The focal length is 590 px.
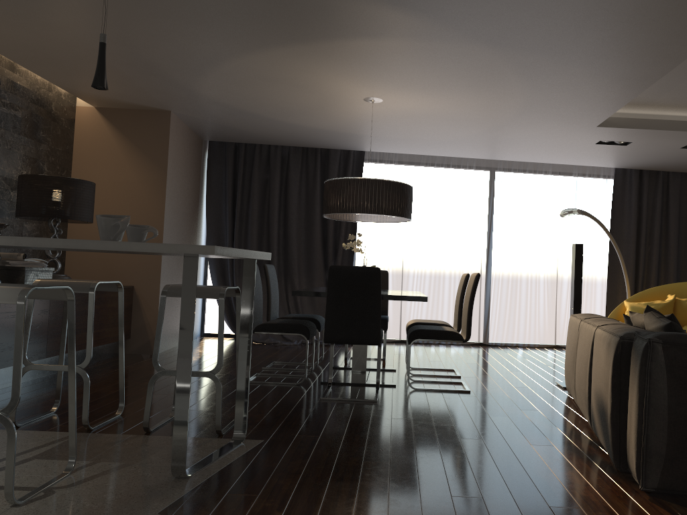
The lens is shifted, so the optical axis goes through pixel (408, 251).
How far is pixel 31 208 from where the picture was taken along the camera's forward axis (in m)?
4.93

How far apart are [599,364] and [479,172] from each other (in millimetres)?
5270

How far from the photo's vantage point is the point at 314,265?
775 centimetres

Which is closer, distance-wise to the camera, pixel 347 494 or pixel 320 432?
pixel 347 494

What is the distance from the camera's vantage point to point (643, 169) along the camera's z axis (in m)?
7.96

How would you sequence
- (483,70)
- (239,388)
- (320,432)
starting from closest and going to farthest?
1. (239,388)
2. (320,432)
3. (483,70)

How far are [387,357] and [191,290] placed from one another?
14.0 ft

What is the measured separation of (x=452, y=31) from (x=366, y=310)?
1982mm

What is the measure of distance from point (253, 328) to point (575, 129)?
148 inches

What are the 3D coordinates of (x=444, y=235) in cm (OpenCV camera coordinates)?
(50, -23, 818)

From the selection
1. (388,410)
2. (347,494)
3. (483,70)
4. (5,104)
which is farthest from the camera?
(5,104)

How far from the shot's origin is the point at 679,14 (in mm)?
3428

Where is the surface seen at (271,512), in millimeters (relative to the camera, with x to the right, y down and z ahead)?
(-514, 977, 2208)

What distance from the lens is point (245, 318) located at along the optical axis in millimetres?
3133

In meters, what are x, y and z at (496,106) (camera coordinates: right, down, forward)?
(0.81, -1.33, 5.42)

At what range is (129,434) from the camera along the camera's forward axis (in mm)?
3125

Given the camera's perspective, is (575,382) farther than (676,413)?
Yes

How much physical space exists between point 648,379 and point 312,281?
18.6 ft

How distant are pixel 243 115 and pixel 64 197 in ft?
6.24

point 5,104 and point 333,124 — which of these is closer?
point 5,104

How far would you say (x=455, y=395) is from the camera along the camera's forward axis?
4.60 metres

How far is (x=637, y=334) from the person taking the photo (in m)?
2.79

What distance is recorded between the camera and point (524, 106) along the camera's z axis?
538 centimetres
